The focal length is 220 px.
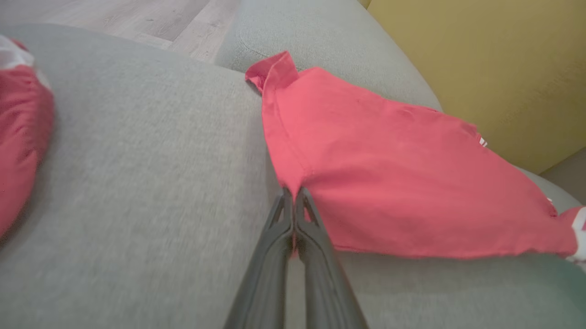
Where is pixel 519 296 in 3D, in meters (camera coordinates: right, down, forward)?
(0.190, 0.102, 0.176)

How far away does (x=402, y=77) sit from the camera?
0.530 m

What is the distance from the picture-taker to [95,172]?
129mm

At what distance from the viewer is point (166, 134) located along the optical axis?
0.537ft

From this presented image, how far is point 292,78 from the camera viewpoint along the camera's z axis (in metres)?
0.233

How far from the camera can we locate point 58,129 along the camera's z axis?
138 millimetres

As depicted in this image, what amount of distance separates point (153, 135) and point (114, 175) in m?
0.041

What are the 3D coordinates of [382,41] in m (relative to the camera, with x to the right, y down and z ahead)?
(0.278, -0.414, 0.684)

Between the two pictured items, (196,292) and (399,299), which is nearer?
(196,292)

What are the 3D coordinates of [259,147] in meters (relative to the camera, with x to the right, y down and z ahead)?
(-0.028, -0.022, 0.186)

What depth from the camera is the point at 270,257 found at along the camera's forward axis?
0.069 m

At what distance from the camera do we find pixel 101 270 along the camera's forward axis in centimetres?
10.2

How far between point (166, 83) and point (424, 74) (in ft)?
2.546

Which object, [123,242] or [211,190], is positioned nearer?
[123,242]

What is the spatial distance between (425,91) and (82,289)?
0.696 meters

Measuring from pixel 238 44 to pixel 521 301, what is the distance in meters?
0.520

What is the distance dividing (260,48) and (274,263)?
0.438 meters

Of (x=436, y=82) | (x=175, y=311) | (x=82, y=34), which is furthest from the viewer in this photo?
(x=436, y=82)

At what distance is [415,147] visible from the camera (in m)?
0.227

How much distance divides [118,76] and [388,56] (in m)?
0.614

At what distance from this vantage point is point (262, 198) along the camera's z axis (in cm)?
15.5

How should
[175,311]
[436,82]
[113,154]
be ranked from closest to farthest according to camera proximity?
[175,311]
[113,154]
[436,82]

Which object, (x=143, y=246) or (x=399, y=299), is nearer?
(x=143, y=246)
